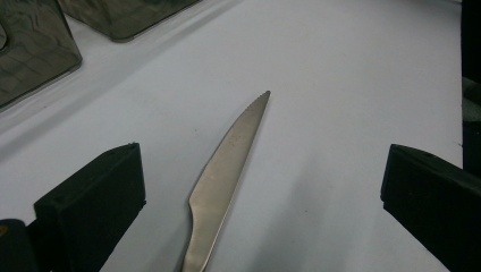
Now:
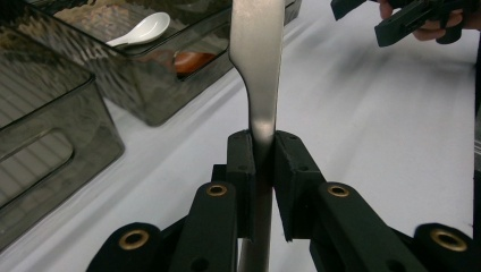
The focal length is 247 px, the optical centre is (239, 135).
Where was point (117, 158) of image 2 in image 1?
[72, 70]
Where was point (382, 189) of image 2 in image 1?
[374, 111]
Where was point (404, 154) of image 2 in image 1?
[395, 82]
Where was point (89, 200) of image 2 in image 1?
[35, 110]
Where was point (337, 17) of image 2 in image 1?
out of view
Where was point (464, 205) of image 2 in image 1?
[454, 127]
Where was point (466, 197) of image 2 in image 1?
[456, 120]
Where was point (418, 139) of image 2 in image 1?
[408, 70]
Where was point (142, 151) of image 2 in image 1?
[104, 65]
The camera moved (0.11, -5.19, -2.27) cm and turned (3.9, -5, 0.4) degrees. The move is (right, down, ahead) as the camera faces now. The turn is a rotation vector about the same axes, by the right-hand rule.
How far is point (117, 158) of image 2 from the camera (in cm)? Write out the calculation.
Match in image 1: (72, 70)
Lens distortion: small
Corrected for the turn = (72, 70) rotated by (-3.9, 5, -0.4) degrees = (104, 92)
Disparity in y = 92 - 158 = -66 px
Pixels from centre = 92 - 135 = -43 px
Depth = (focal length × move down - pixels from centre × move ahead) / disparity = (247 × (-5.19) - (-43) × (-2.27)) / (-66) = (-1281.93 - 97.61) / (-66) = -1379.54 / (-66) = 20.9 cm
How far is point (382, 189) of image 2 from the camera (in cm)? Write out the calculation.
Match in image 1: (374, 111)
Lens distortion: small
Corrected for the turn = (374, 111) rotated by (-3.9, 5, -0.4) degrees = (403, 126)
Disparity in y = 126 - 189 = -63 px
Pixels from centre = 126 - 135 = -9 px
Depth = (focal length × move down - pixels from centre × move ahead) / disparity = (247 × (-5.19) - (-9) × (-2.27)) / (-63) = (-1281.93 - 20.43) / (-63) = -1302.36 / (-63) = 20.7 cm
